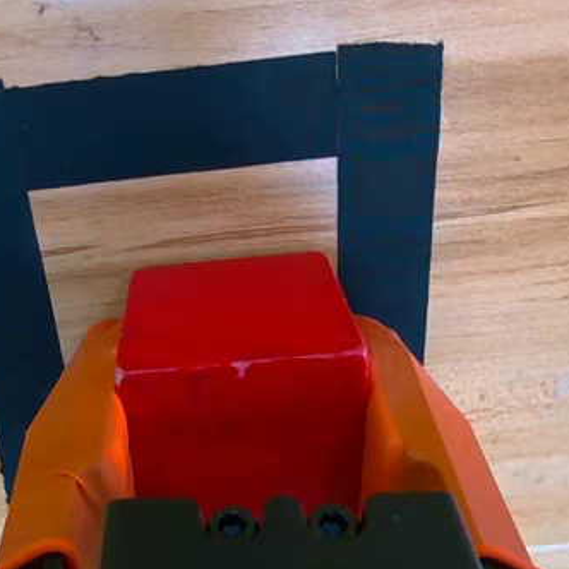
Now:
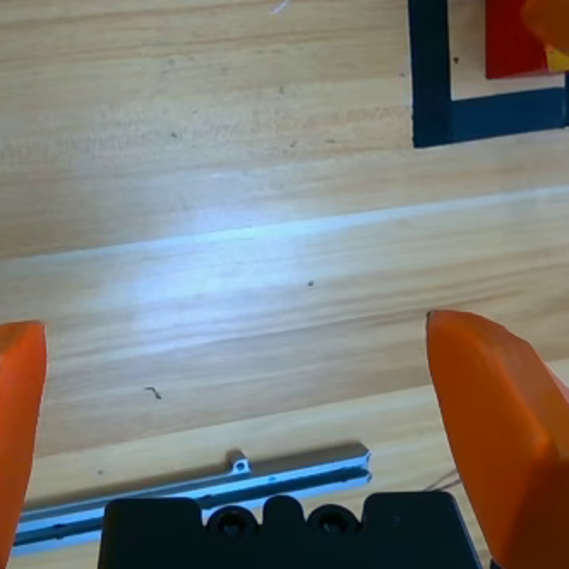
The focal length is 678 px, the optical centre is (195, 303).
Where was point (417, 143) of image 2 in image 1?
hidden
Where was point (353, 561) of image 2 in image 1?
on the gripper
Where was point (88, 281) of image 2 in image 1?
out of view
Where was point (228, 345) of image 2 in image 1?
out of view
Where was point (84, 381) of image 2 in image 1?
out of view
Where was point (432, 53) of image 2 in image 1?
[25, 369]
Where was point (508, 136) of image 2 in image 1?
hidden
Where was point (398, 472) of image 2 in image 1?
out of view
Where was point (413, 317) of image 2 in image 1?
out of view
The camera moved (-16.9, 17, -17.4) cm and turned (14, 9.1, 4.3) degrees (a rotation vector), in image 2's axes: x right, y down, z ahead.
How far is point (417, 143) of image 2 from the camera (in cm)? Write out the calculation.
Same point in image 1: hidden, so can't triangulate
Depth by eye ≈ 31.7 cm
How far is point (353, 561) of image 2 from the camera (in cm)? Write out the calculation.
Same point in image 1: it moves with the camera, so can't triangulate
Depth by eye ≈ 7.4 cm
